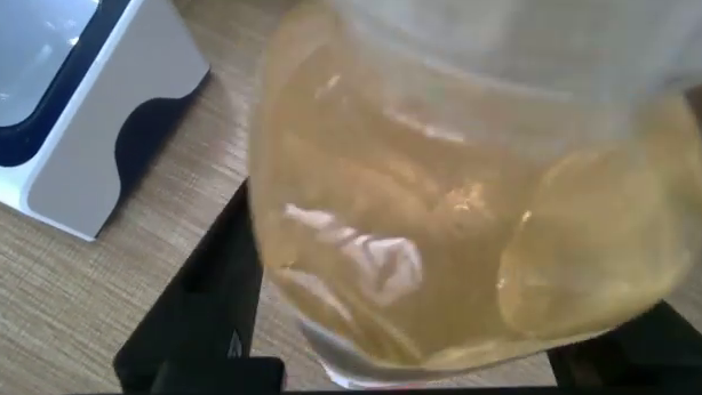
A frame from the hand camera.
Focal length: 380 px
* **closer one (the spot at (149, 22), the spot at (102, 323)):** the spot at (149, 22)
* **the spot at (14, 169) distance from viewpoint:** 129 millimeters
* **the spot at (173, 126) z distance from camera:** 199 millimeters
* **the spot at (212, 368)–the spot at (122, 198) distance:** 154 millimeters
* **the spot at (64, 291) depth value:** 176 millimeters
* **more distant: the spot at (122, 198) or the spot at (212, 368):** the spot at (122, 198)
